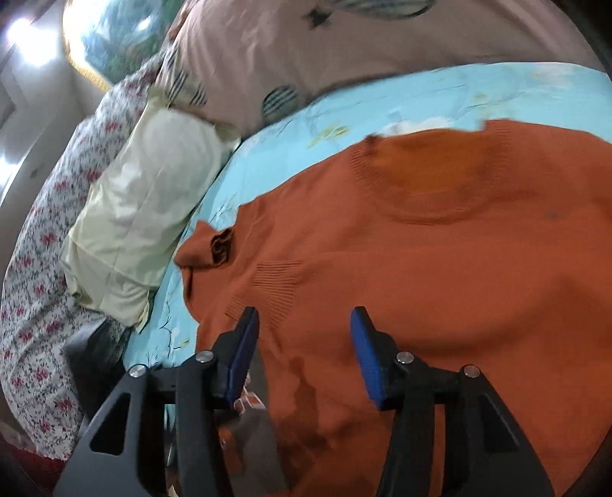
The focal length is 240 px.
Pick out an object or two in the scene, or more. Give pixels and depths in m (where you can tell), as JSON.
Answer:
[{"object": "sheet", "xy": [383, 99], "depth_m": 0.263}, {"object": "sweater", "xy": [421, 249], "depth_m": 0.154}, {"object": "floral cover", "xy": [42, 287]}, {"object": "pale yellow pillow", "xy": [145, 207], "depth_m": 0.452}]

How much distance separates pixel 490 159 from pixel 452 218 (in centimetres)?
6.5

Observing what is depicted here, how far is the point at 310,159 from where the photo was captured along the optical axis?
0.318 metres

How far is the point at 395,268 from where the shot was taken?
149 mm

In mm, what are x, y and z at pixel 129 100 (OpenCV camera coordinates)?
(-541, -471, 462)

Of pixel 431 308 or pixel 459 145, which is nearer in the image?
pixel 431 308

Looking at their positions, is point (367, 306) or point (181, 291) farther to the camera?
point (181, 291)

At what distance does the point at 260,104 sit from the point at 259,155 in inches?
4.93

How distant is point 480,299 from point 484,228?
0.058m

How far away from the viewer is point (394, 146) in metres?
0.211

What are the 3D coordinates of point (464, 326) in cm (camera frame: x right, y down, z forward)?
(9.3, 4.3, 10.8)

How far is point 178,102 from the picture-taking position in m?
0.498

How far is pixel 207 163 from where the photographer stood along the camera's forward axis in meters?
0.545

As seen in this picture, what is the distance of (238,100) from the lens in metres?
0.433

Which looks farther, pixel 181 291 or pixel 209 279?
pixel 181 291

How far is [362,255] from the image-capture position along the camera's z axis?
0.170m

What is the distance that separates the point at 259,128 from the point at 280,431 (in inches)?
22.80

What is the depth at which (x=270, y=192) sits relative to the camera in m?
0.331
